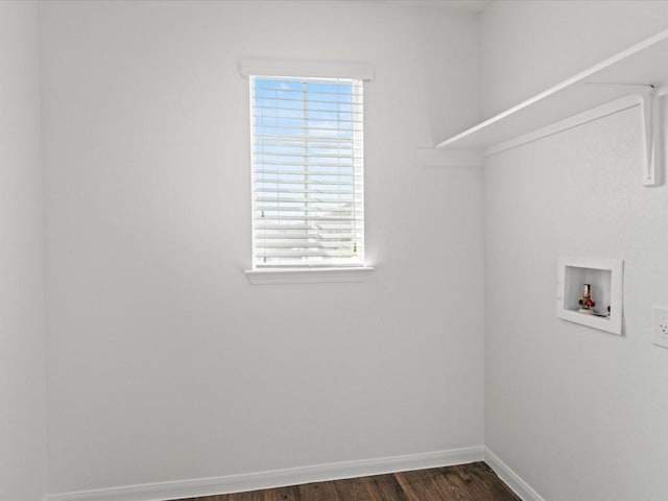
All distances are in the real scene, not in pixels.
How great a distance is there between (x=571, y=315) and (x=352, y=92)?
1.57m

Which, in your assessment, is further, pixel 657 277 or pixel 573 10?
pixel 573 10

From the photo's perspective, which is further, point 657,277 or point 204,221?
point 204,221

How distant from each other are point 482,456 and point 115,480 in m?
1.99

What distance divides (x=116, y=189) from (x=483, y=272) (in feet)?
6.65

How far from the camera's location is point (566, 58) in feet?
6.25

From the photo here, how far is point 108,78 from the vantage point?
87.2 inches

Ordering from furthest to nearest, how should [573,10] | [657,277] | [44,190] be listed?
[44,190], [573,10], [657,277]

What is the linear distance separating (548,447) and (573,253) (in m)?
0.91

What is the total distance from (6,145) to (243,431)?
5.63ft

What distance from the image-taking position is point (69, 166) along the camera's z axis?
2197 millimetres

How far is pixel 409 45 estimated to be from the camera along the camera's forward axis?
99.1 inches

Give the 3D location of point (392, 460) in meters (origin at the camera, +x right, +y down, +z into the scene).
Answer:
(0.33, 1.18, 2.53)

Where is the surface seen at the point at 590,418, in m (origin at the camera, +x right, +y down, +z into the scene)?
(1.02, 0.67, 1.81)

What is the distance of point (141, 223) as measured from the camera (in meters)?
2.26

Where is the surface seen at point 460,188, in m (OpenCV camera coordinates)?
(0.72, -0.35, 2.58)

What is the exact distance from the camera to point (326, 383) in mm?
2461

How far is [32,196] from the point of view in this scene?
2088 mm

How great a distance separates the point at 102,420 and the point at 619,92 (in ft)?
8.60

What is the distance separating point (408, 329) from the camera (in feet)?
8.37

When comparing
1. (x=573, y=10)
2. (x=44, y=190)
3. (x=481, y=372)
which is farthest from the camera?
(x=481, y=372)

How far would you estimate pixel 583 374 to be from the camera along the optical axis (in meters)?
1.84

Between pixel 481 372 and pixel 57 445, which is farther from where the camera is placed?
pixel 481 372
